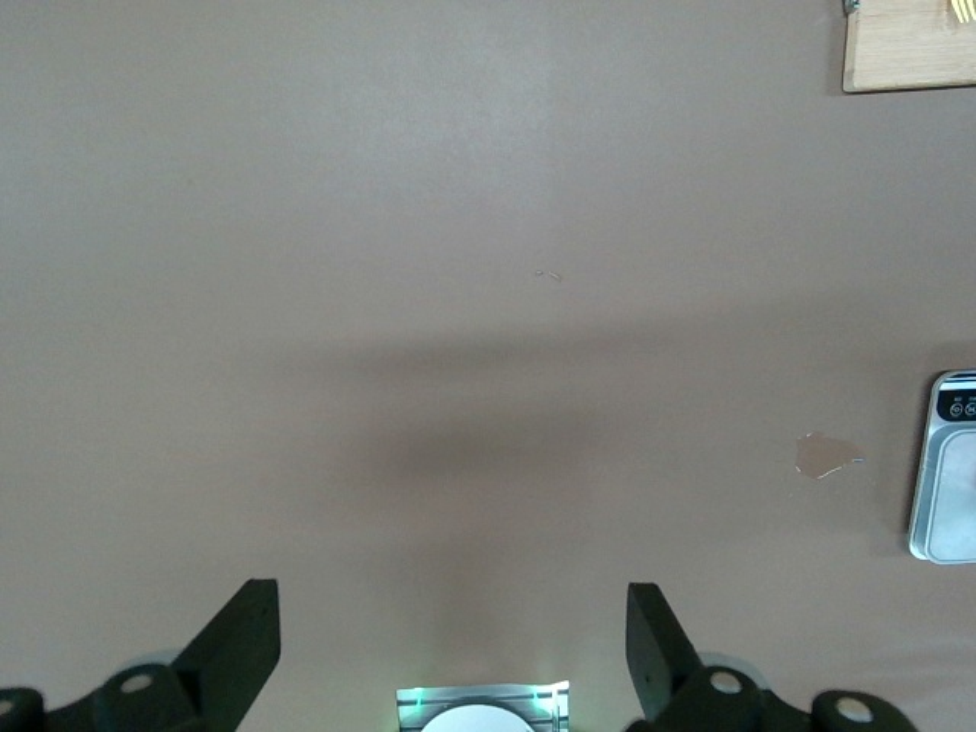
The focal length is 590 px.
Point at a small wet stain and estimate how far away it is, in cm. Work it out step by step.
Location: (821, 456)
Opposite edges: (796, 463), (848, 442)
Span in the image = sqrt((848 - 796)^2 + (463 - 442)^2) = 56 px
Physical span: about 5.6 cm
Distance = focal length * physical span / span in the image = 590 * 5.6 / 56 = 59.0 cm
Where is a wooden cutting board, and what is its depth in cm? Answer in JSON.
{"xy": [906, 44], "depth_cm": 49.0}
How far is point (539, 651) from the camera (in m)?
0.653
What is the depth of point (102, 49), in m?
0.486
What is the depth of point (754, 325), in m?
0.558
